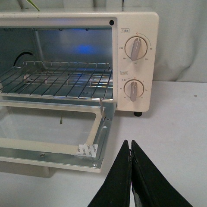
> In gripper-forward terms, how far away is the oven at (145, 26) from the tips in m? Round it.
Around 0.21 meters to go.
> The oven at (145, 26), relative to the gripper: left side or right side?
It's right for the oven at (145, 26).
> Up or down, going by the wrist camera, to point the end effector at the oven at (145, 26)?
The gripper should go up.
